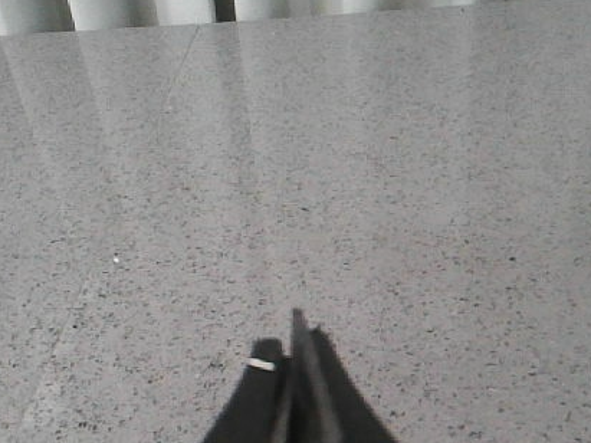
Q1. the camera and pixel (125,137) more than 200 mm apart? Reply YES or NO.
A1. YES

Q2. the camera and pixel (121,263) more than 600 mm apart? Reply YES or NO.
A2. NO

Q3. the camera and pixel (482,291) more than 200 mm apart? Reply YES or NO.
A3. YES

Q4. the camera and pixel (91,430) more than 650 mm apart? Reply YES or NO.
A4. NO

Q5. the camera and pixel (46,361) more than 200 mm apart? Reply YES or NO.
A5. YES

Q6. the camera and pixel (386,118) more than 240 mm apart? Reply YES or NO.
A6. YES

